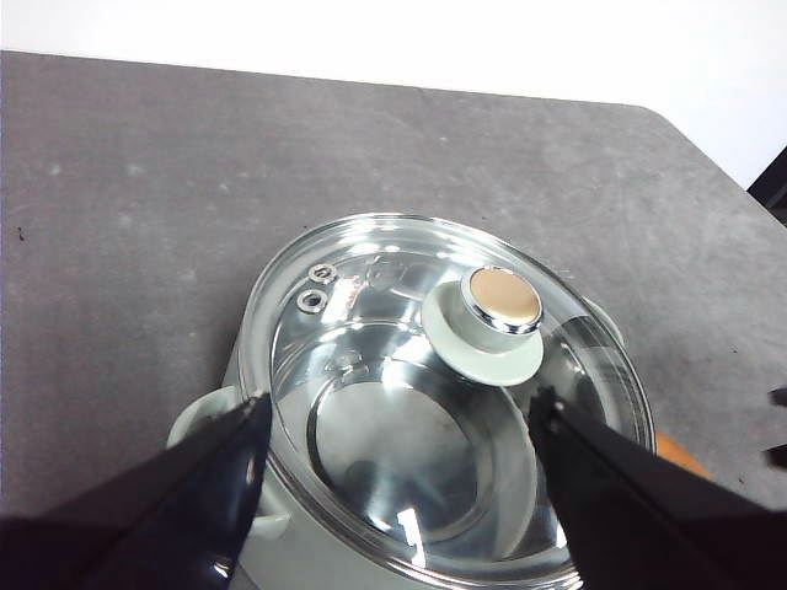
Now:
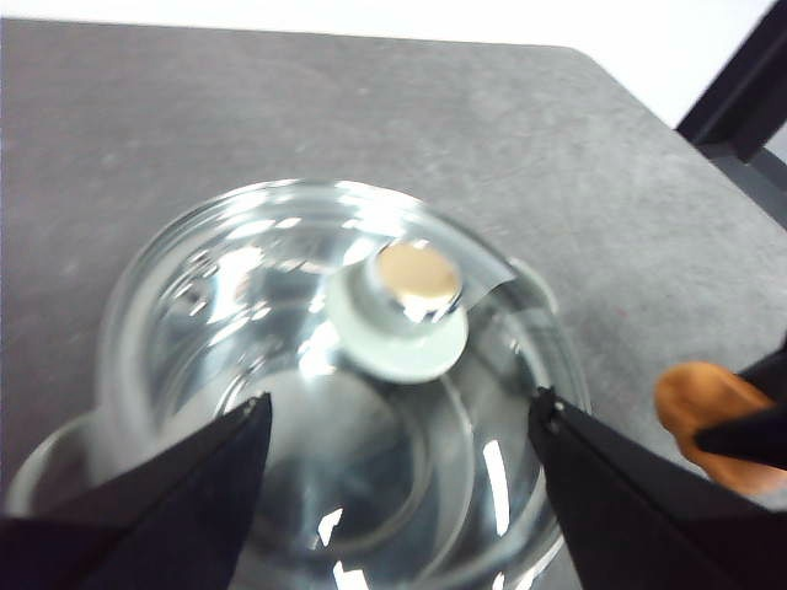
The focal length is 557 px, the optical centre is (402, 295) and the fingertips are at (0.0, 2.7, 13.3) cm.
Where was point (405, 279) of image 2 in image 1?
[493, 300]
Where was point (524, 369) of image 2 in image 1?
[588, 399]
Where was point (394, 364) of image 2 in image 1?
[477, 372]
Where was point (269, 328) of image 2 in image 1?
[361, 340]
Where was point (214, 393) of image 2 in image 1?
[312, 389]
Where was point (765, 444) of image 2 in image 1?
out of view
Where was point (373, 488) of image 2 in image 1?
[442, 491]
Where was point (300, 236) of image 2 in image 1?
[396, 262]
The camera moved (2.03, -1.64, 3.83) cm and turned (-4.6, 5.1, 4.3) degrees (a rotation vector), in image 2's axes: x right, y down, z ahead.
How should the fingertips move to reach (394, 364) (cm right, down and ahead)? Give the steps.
Match in image 1: (477, 372)
Lens distortion: small
Without the rotation = (477, 372) rotated by (4.6, -5.1, -4.3) degrees = (430, 323)
Parallax in y = 323 - 364 = -41 px
Pixels from centre = 323 - 295 = 28 px
Depth = (focal length * move down - pixels from centre * move ahead) / parallax = (557 * (-1.64) - 28 * 3.83) / (-41) = (-913.48 - 107.24) / (-41) = -1020.72 / (-41) = 24.9 cm
Right of the camera = (x - centre x) * depth / focal length = (394 - 402) * 24.9 / 557 = -0.4 cm
Down from the camera = (y - centre y) * depth / focal length = (364 - 295) * 24.9 / 557 = 3.1 cm
Offset = (right, down, depth) - fingertips = (-0.4, 3.1, 24.9) - (0.0, 2.7, 13.3) = (-0.4, 0.4, 11.6) cm
If I closed now, would that point be between the fingertips? no
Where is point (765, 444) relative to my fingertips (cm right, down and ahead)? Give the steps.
Match in image 1: out of view, so can't triangulate
Estimated depth ~ 22.1 cm
Right of the camera = (x - centre x) * depth / focal length = (765 - 402) * 22.1 / 557 = 14.4 cm
Down from the camera = (y - centre y) * depth / focal length = (444 - 295) * 22.1 / 557 = 5.9 cm
Offset = (right, down, depth) - fingertips = (14.4, 5.9, 22.1) - (0.0, 2.7, 13.3) = (14.4, 3.2, 8.8) cm
If I closed now, would that point be between the fingertips? no
